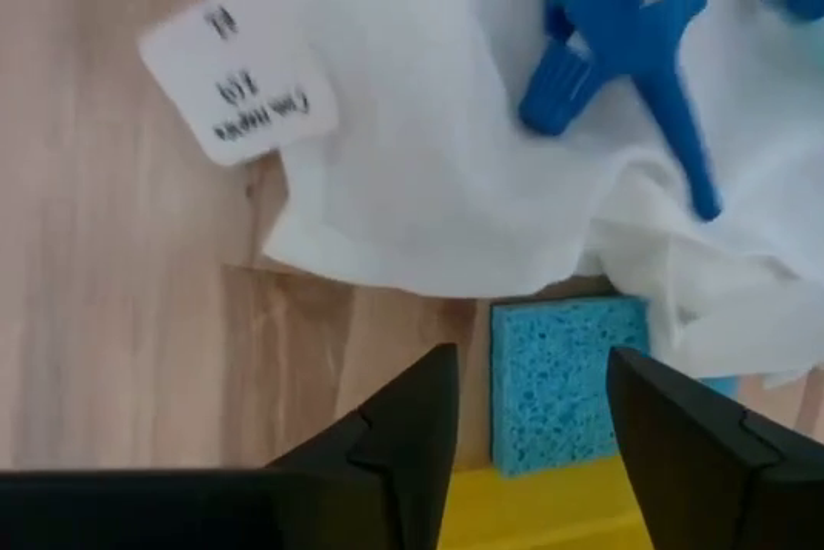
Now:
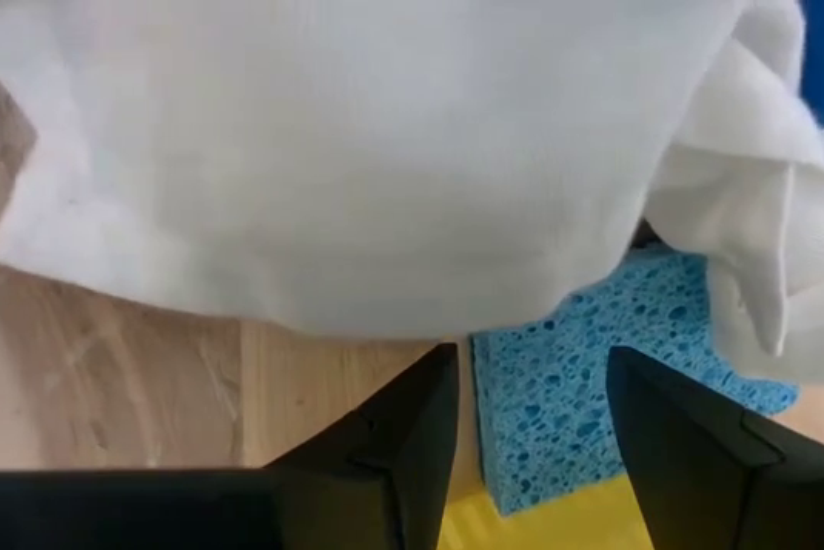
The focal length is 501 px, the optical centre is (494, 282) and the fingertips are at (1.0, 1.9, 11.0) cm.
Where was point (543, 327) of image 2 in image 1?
[538, 336]
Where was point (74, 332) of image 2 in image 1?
[259, 309]
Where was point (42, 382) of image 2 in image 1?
[236, 338]
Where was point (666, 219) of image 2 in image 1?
[616, 273]
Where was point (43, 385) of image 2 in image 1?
[237, 340]
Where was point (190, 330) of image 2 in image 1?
[321, 315]
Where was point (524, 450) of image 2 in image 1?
[522, 425]
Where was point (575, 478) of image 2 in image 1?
[556, 455]
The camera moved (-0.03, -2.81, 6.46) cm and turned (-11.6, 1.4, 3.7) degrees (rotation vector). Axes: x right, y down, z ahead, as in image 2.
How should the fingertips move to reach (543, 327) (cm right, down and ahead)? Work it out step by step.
Same point in image 1: (538, 336)
Lens distortion: small
Without the rotation = (538, 336) rotated by (11.6, -1.4, -3.7) degrees = (526, 232)
Shift in y = 232 − 327 = -95 px
Pixels from centre = 232 − 282 = -50 px
Depth = (focal length × move down − pixels from centre × move ahead) / shift = (501 × (-2.81) − (-50) × 6.46) / (-95) = (-1407.81 − (-323)) / (-95) = -1084.81 / (-95) = 11.4 cm
Right of the camera = (x − centre x) × depth / focal length = (543 − 494) × 11.4 / 501 = 1.1 cm
Down from the camera = (y − centre y) × depth / focal length = (327 − 282) × 11.4 / 501 = 1.0 cm
From the fingertips = (right, down, depth) − fingertips = (1.1, 1.0, 11.4) − (1.0, 1.9, 11.0) = (0.1, -0.9, 0.4) cm
Would closing now pinch that exact spot? maybe
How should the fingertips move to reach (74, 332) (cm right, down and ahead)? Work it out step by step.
Same point in image 1: (259, 309)
Lens distortion: small
Without the rotation = (259, 309) rotated by (11.6, -1.4, -3.7) degrees = (241, 223)
Shift in x = 241 − 74 = 167 px
Pixels from centre = 241 − 494 = -253 px
Depth = (focal length × move right − pixels from centre × move ahead) / shift = (501 × (-0.03) − (-253) × 6.46) / 167 = (-15.03 − (-1634.38)) / 167 = 1619.35 / 167 = 9.7 cm
Right of the camera ≈ -8.3 cm
Down from the camera ≈ 1.0 cm
From the fingertips = (right, down, depth) − fingertips = (-8.3, 1.0, 9.7) − (1.0, 1.9, 11.0) = (-9.3, -0.9, -1.3) cm
Would closing now pinch that exact spot? no
